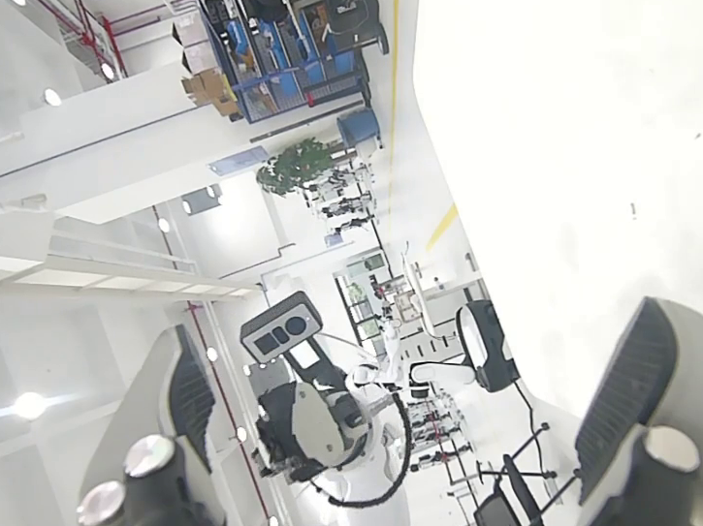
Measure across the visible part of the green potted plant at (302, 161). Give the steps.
Actual span: about 113.3 cm
Edges: (261, 187), (328, 146)
Apparent span = sqrt((328 - 261)^2 + (187 - 146)^2) = 79 px
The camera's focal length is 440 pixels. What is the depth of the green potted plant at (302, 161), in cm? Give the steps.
Distance from the camera = focal length * actual span / apparent span = 440 * 113.3 / 79 = 631.0 cm
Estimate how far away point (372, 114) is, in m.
5.607
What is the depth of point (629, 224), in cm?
30.2
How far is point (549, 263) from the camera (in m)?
0.465
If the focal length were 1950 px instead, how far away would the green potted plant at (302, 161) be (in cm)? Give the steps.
Distance from the camera = focal length * actual span / apparent span = 1950 * 113.3 / 79 = 2796.6 cm
